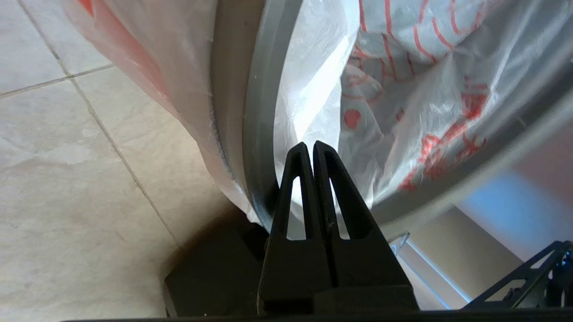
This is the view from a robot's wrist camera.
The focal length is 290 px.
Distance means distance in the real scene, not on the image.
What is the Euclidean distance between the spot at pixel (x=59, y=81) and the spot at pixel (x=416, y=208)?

34.7 cm

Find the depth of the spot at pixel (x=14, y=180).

33.0 cm

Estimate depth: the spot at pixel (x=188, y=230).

56.2 cm

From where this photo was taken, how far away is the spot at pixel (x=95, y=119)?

33.1 cm

